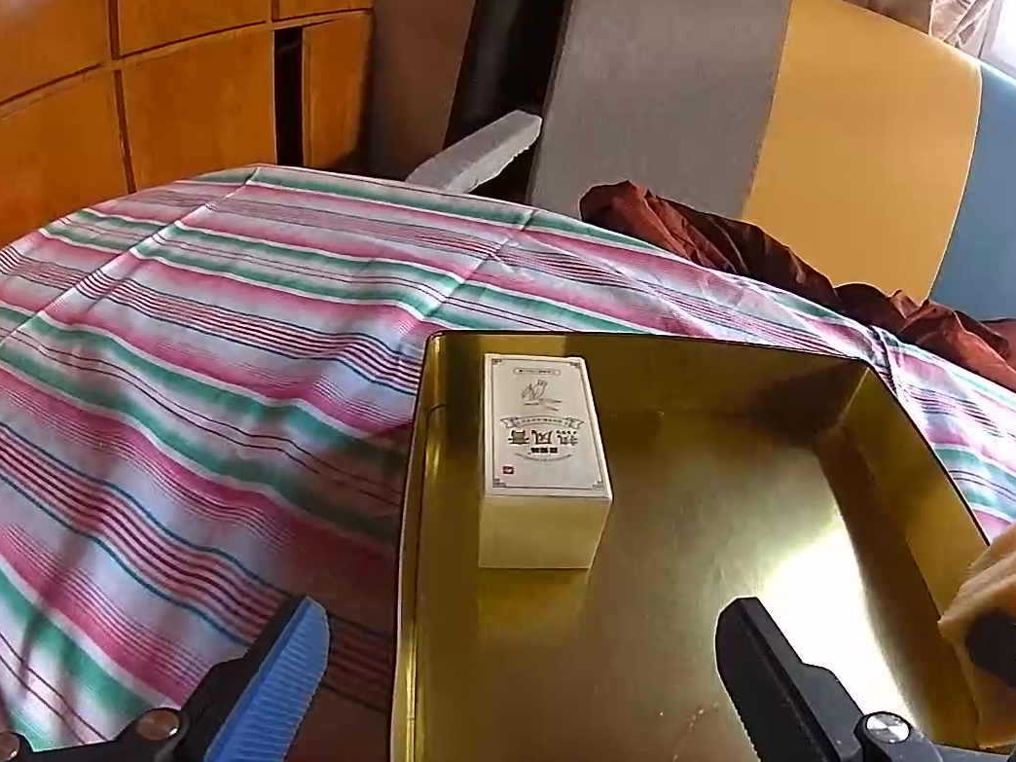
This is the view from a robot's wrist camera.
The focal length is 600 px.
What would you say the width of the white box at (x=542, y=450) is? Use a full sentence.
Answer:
To fit around the white box at (x=542, y=450), the fingers should spread 5.2 cm.
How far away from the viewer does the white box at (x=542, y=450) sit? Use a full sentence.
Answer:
The camera sees the white box at (x=542, y=450) at a depth of 25.4 cm.
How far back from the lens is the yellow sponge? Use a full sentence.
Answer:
The yellow sponge is at a depth of 13.5 cm.
